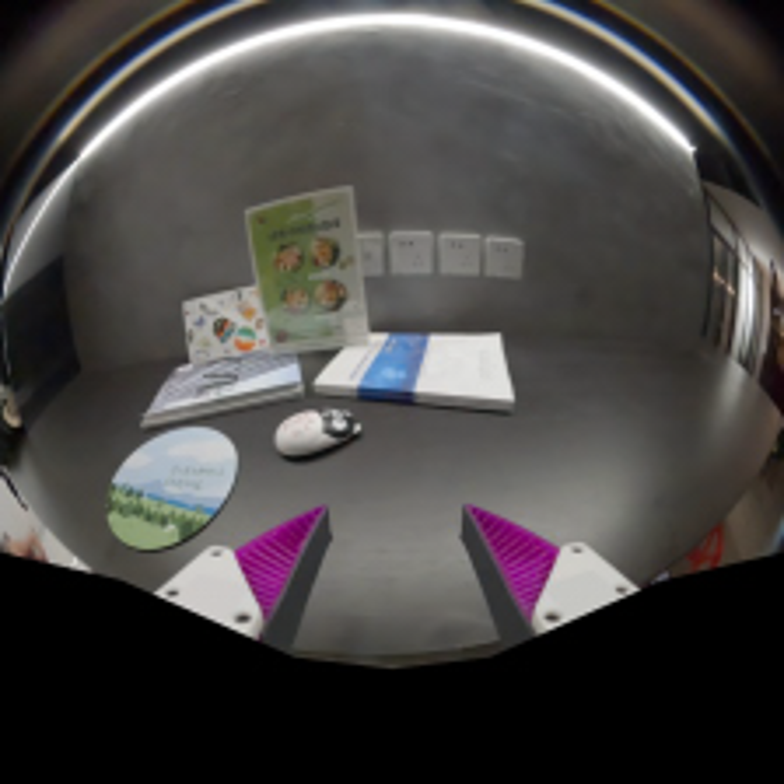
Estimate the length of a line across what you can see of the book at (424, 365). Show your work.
Real size ≈ 30.0 cm
Edges: (332, 358), (506, 372)
Apparent size = √((506 - 332)² + (372 - 358)²) = 175 px
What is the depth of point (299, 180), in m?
0.501
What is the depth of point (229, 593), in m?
0.069
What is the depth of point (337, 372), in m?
0.492
